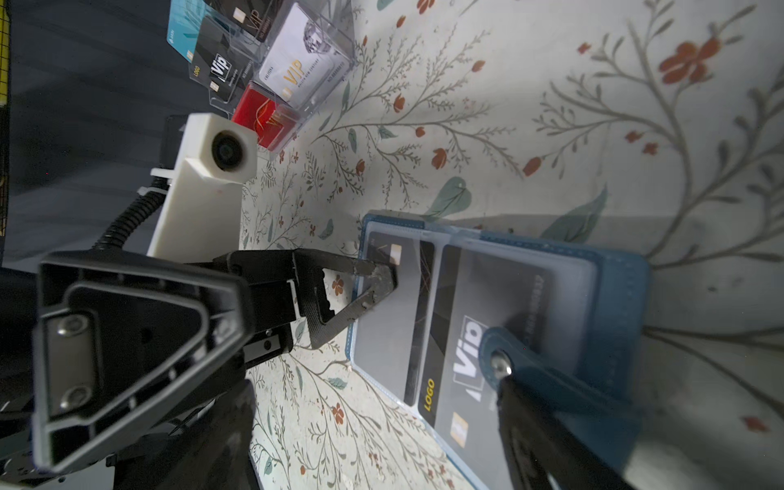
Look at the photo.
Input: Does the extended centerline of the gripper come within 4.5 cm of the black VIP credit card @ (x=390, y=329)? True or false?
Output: True
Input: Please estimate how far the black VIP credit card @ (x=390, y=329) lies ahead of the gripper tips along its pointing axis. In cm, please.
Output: The black VIP credit card @ (x=390, y=329): 6.3 cm.
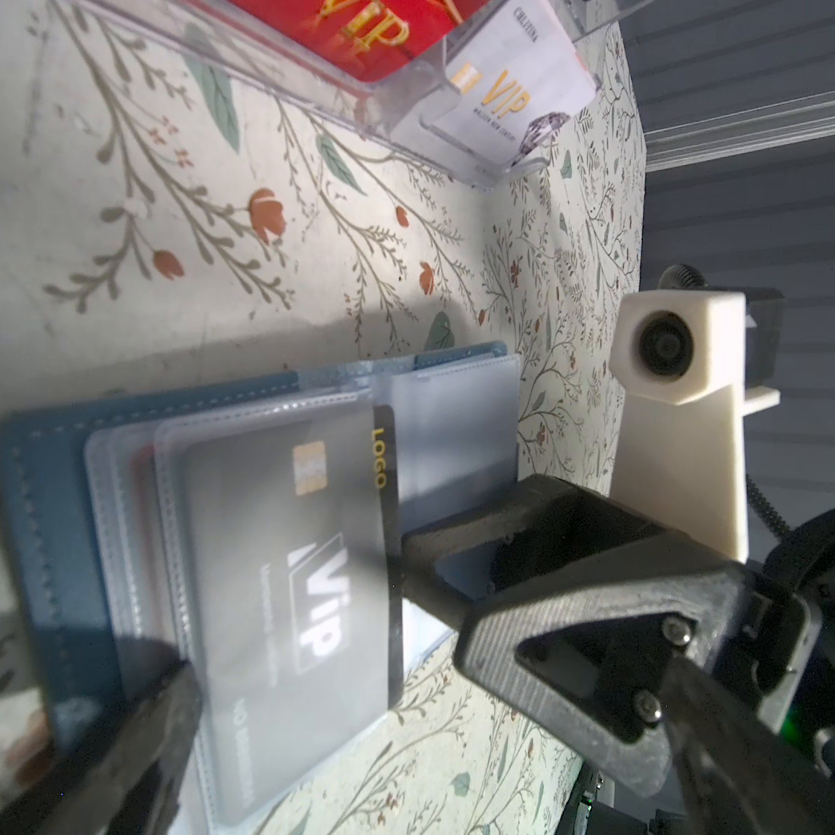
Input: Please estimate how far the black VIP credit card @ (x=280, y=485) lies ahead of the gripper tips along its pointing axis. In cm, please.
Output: The black VIP credit card @ (x=280, y=485): 2.7 cm.
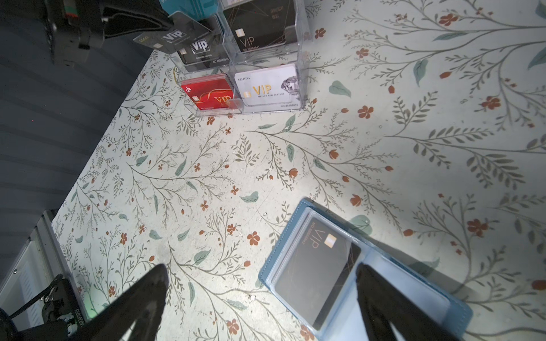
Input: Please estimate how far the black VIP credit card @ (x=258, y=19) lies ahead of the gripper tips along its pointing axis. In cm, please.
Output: The black VIP credit card @ (x=258, y=19): 21.7 cm.
